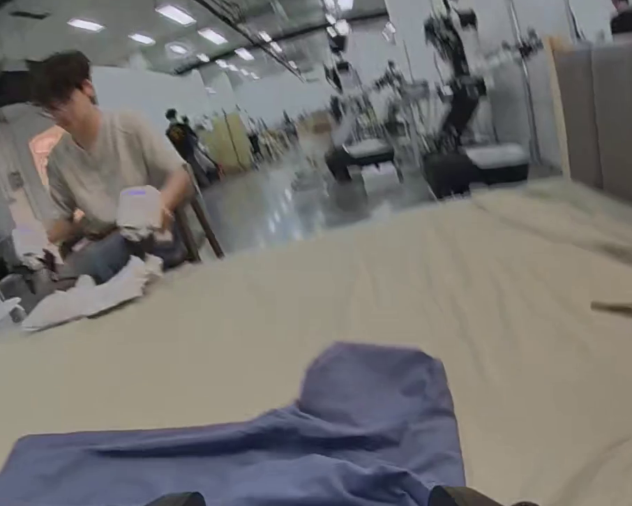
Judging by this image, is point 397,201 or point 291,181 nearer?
point 397,201

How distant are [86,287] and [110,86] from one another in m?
6.650

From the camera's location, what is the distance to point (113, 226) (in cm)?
139.8

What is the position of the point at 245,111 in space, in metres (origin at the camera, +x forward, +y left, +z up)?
(7.006, 1.270, 2.627)

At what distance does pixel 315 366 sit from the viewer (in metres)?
0.424

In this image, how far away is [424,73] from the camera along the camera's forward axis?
5316 mm

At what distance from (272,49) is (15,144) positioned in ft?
17.006

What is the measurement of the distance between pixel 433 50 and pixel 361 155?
1.495 metres

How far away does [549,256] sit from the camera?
0.583 meters

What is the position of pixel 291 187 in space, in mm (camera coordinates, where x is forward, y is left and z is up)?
(4766, 297, 796)

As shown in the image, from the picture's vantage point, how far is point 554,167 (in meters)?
2.815

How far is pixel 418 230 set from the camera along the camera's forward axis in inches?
33.13

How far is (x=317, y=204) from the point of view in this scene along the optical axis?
3618 mm

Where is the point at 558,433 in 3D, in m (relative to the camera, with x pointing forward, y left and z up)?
(0.285, -0.219, -0.153)

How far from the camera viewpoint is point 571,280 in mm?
502

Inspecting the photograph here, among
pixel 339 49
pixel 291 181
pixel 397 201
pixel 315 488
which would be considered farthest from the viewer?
pixel 291 181

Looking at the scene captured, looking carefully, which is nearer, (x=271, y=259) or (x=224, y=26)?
(x=271, y=259)

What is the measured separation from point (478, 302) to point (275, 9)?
26.221ft

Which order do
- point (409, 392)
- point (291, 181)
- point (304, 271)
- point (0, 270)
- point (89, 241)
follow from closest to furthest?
point (409, 392)
point (304, 271)
point (89, 241)
point (291, 181)
point (0, 270)

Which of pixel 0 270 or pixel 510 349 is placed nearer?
pixel 510 349

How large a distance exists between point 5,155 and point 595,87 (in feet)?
27.944

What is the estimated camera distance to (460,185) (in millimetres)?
2419

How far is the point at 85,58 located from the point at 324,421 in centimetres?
141.6
